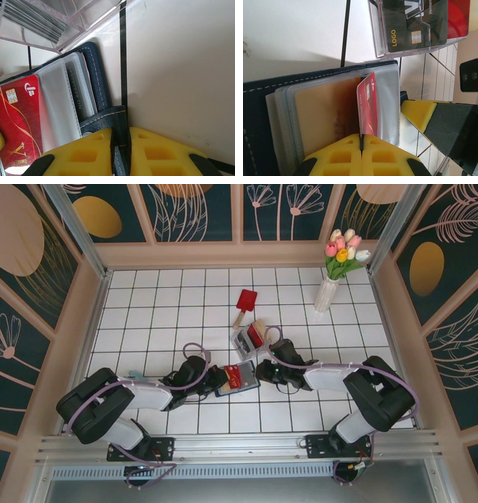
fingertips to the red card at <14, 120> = 9.3 centimetres
